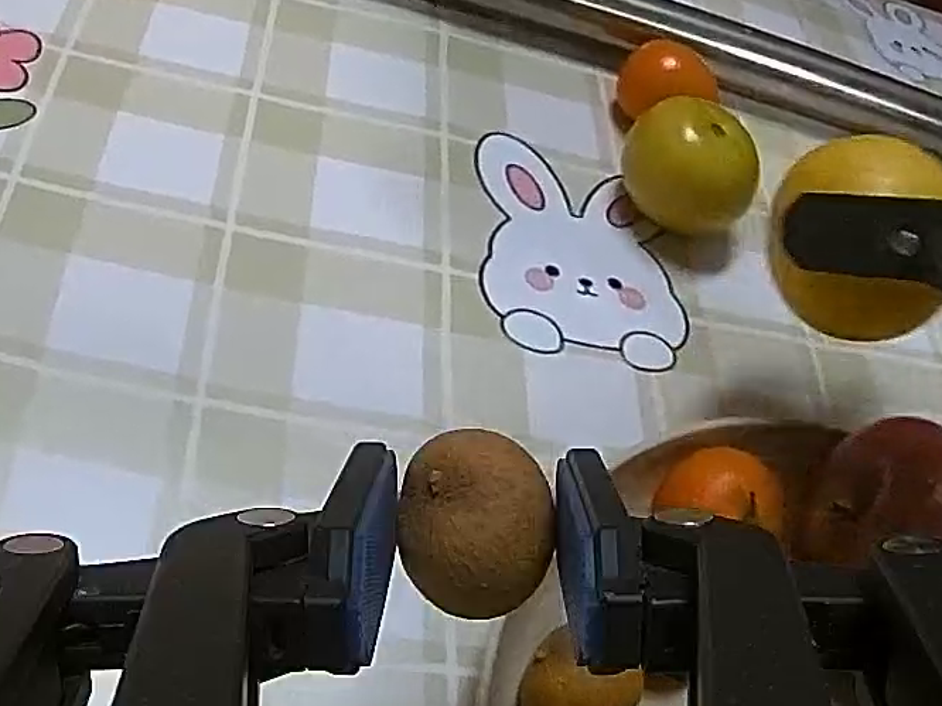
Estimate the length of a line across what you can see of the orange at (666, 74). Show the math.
Real size ≈ 3.6 cm
Edges: (615, 87), (707, 64)
Apparent size = √((707 − 615)² + (87 − 64)²) = 95 px
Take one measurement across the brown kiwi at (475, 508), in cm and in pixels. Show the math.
Real size ≈ 2.6 cm
Edges: (475, 429), (475, 620)
Apparent size = 620 − 429 = 191 px
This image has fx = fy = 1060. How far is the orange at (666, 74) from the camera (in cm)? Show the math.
Distance = focal length × real size ÷ apparent size = 1060 × 3.6 ÷ 95 = 40.2 cm
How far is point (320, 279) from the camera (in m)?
0.300
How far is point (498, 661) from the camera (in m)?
0.210
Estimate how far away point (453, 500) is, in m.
0.132
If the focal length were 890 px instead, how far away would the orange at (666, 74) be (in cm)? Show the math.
Distance = focal length × real size ÷ apparent size = 890 × 3.6 ÷ 95 = 33.7 cm
